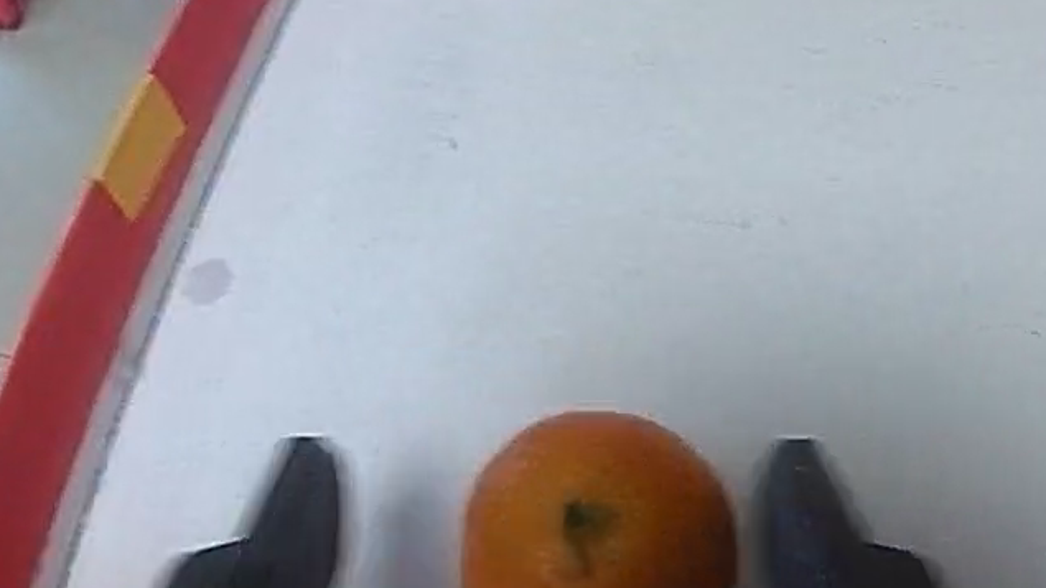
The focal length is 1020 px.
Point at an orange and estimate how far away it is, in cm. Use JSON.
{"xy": [595, 527], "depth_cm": 10.7}
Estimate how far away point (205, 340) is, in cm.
16.7
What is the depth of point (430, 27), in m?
0.206
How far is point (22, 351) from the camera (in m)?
0.138
